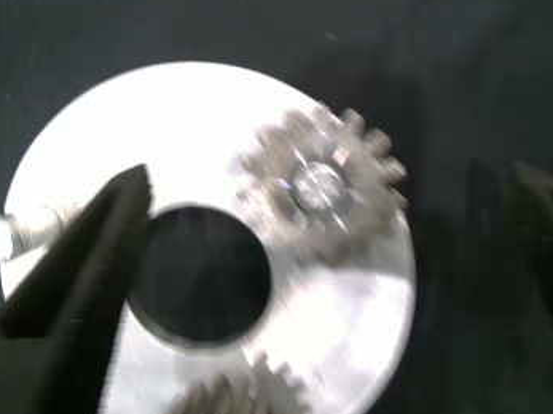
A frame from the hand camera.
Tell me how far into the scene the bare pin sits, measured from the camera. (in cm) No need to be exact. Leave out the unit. 15
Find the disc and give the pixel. <147, 123>
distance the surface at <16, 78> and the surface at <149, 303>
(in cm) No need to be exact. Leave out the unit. 9
